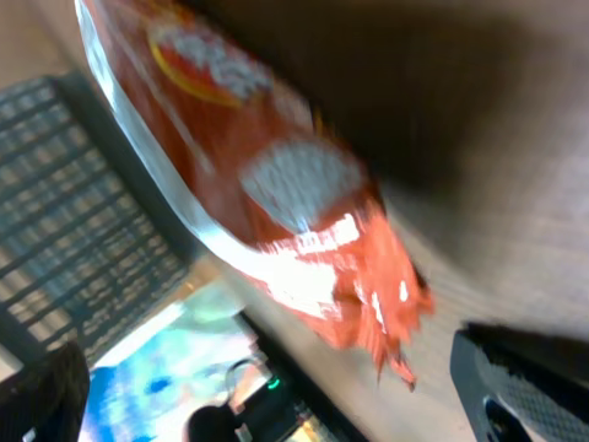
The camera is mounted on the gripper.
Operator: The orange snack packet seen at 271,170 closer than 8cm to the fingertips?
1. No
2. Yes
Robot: 2. Yes
